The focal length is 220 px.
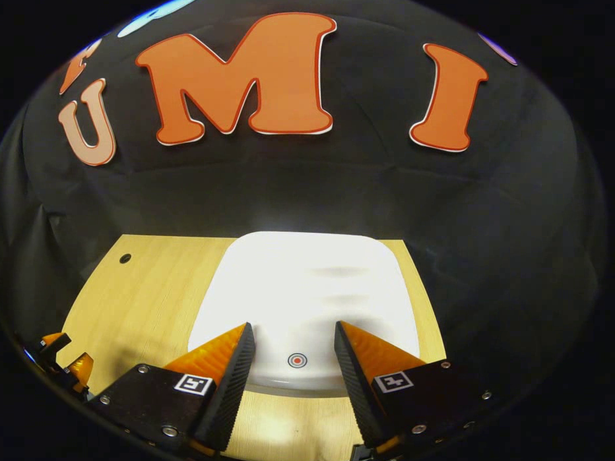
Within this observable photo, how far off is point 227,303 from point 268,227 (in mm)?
395

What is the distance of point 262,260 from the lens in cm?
22.1

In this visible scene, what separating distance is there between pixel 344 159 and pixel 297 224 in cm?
23.4

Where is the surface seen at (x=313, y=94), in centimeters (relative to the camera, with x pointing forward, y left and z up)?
(27.0, -1.5, 24.3)

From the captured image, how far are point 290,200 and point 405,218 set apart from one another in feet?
0.977

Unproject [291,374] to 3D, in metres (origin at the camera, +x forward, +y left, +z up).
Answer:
(0.126, 0.009, -0.124)

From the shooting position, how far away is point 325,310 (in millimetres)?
178

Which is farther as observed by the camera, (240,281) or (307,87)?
(307,87)

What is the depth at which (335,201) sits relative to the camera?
47.1 cm

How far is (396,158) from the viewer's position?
1.210ft

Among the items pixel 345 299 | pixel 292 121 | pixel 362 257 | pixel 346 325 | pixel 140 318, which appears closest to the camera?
pixel 346 325

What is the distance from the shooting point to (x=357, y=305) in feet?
0.605

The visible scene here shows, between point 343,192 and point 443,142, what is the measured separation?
255 millimetres

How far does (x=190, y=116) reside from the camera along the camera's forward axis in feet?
0.929

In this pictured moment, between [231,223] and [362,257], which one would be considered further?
[231,223]

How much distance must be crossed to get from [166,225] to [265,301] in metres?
0.573

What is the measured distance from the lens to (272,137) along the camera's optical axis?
338mm

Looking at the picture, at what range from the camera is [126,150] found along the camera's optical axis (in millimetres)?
320

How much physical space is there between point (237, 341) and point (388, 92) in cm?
41.2

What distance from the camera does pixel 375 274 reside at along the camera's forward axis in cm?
21.3

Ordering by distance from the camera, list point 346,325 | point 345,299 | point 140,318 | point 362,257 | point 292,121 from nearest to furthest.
1. point 346,325
2. point 345,299
3. point 362,257
4. point 292,121
5. point 140,318

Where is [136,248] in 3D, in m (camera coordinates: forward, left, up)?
(0.586, 0.618, -0.072)

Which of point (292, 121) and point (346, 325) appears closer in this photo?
point (346, 325)
